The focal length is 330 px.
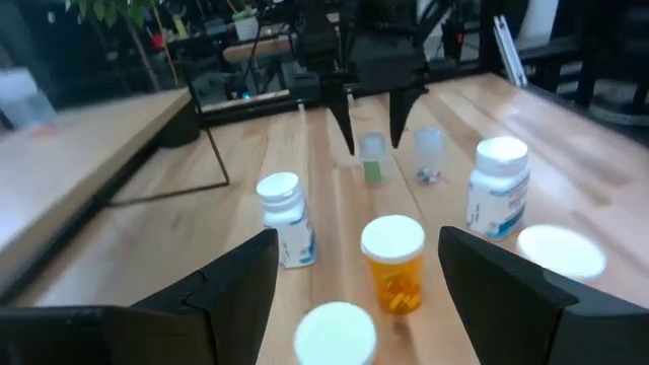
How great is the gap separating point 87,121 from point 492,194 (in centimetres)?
42.4

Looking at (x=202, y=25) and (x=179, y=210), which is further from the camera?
(x=202, y=25)

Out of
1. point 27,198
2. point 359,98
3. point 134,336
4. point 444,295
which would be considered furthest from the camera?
point 359,98

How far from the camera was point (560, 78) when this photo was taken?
70.6cm

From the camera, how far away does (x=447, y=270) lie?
9.8cm

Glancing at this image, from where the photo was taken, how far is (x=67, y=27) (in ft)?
9.200

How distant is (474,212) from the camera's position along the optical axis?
0.302 meters

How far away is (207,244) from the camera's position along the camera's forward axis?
37.4cm

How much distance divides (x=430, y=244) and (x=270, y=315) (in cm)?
15.9

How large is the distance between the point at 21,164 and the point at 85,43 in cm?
346.6

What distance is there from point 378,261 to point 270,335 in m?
0.111

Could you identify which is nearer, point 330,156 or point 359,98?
point 330,156

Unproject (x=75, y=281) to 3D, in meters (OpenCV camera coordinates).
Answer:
(-0.282, 0.107, 0.363)

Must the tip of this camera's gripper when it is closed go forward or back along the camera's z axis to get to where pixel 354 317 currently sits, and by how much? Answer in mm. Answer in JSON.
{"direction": "forward", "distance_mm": 71}

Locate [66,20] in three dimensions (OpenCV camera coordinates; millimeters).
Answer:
(-2240, -1417, 2784)

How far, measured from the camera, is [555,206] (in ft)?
1.052

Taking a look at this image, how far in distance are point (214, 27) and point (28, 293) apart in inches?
118.92

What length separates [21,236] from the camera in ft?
0.571

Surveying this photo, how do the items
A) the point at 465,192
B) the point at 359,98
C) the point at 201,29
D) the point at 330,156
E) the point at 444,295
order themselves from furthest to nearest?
the point at 201,29 → the point at 359,98 → the point at 330,156 → the point at 465,192 → the point at 444,295

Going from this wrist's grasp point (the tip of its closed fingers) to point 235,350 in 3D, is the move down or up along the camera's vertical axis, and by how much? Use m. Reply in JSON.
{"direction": "down", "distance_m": 0.017}

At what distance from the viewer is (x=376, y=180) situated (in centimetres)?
41.8

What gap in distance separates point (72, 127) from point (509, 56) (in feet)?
2.328

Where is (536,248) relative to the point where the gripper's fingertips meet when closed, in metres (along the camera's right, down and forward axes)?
(0.114, 0.018, 0.083)

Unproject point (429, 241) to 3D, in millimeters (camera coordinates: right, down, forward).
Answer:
(97, 53, 313)

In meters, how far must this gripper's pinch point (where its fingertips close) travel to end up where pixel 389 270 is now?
0.128

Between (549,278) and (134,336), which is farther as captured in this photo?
(549,278)

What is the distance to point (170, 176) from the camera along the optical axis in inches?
21.64
